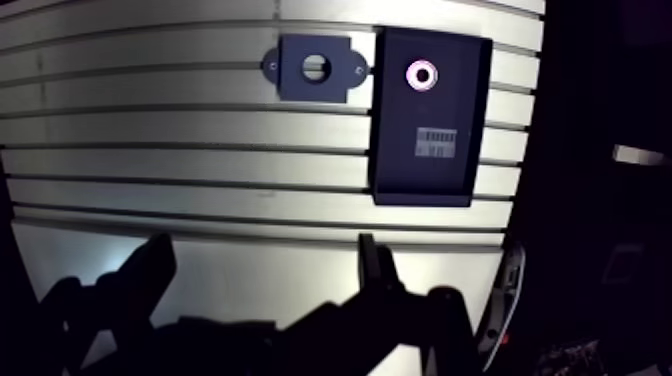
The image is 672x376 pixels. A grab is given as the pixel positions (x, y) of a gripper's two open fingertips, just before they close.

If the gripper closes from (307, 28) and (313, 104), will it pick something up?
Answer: Yes

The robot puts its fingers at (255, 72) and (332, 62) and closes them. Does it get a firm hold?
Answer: No

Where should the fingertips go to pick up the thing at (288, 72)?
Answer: [[304, 105], [308, 28]]

